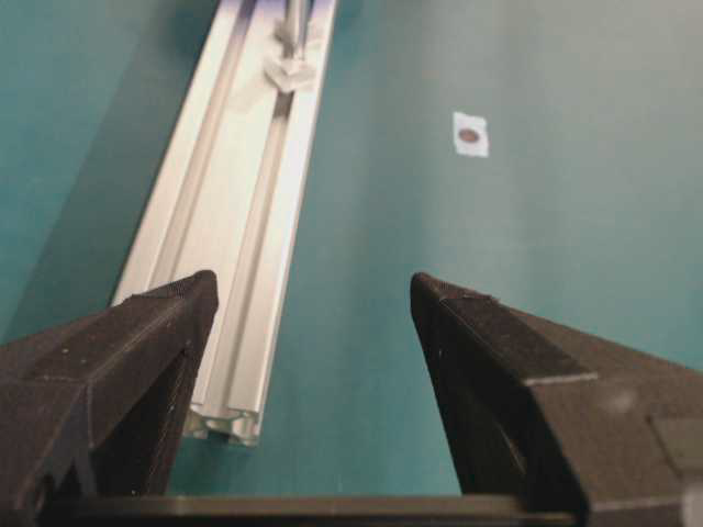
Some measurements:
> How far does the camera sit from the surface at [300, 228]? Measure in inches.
12.8 in
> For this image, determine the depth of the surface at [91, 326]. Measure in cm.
12.0 cm
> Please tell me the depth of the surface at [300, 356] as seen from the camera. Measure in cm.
28.5 cm
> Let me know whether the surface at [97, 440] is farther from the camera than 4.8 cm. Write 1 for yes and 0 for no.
1
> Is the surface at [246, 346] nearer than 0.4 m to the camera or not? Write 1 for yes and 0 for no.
1
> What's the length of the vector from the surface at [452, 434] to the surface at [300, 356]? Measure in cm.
15.4 cm
